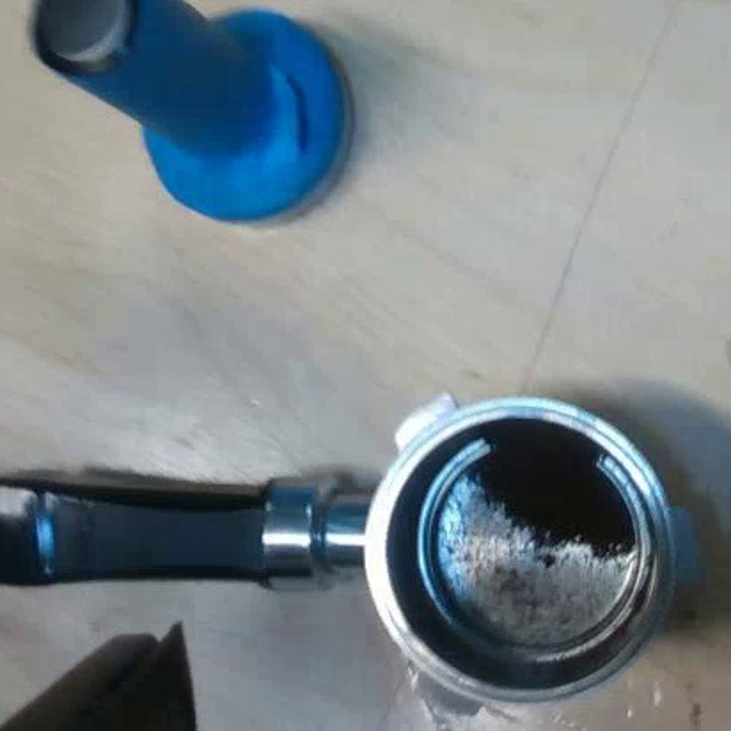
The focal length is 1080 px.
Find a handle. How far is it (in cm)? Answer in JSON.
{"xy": [47, 531], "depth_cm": 24.5}
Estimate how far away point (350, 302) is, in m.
0.257
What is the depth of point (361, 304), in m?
0.256
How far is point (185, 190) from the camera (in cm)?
25.4
